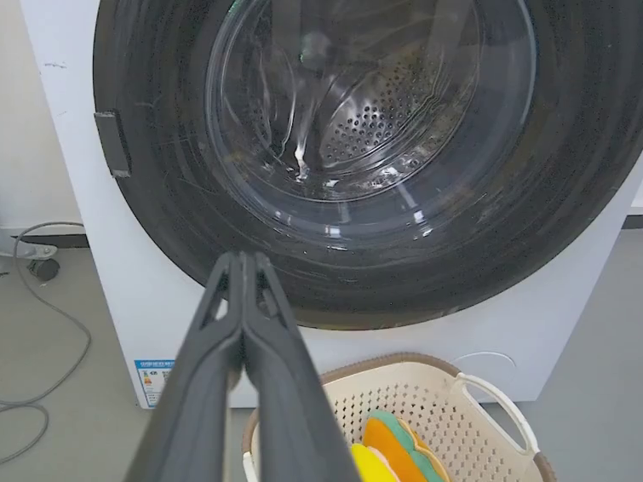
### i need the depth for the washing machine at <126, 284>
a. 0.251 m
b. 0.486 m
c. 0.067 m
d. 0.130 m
b.

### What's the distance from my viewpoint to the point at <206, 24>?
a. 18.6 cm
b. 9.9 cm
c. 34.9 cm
c.

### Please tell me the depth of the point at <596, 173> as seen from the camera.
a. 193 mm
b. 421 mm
b.

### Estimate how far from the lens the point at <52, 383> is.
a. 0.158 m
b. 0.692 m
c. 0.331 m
b.

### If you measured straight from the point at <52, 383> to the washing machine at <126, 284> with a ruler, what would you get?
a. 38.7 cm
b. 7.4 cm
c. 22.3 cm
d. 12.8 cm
a.

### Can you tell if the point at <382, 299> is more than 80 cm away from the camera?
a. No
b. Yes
a.

